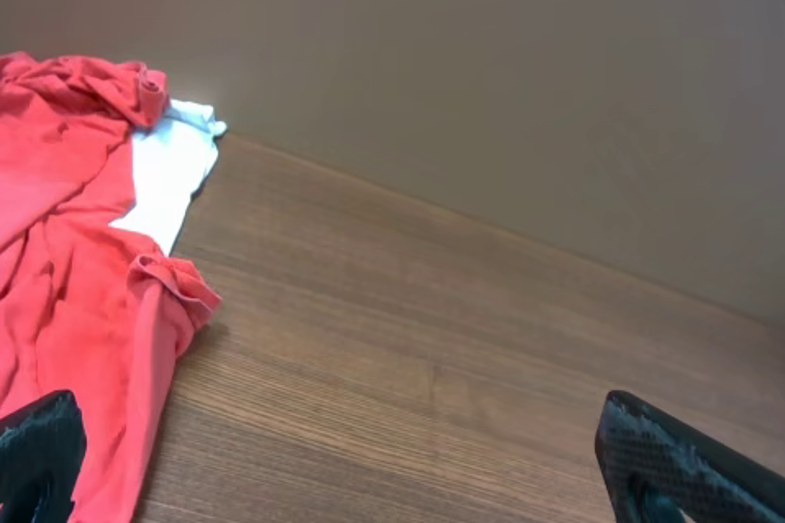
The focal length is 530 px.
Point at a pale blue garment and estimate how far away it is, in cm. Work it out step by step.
Pixel: (174, 148)
Opposite edges: (133, 152), (199, 185)
Size in pixels = √((199 − 133)² + (185 − 152)²) = 74 px
Real size ≈ 6.4 cm
Depth = focal length × real size / size in pixels = 530 × 6.4 / 74 = 45.8 cm
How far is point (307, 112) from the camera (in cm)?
59.2
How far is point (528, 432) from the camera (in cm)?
35.9
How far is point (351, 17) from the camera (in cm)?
53.1
